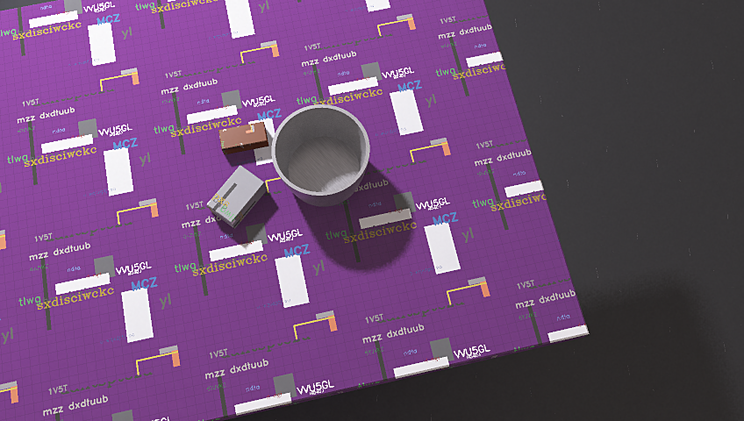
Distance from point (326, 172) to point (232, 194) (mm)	116
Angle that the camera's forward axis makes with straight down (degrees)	18
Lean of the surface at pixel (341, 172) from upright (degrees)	90
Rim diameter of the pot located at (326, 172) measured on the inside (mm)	104
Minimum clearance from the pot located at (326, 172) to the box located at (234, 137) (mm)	26
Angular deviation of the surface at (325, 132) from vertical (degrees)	11
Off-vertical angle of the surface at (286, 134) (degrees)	6
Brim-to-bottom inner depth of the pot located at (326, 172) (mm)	64
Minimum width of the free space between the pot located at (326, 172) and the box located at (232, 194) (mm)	21
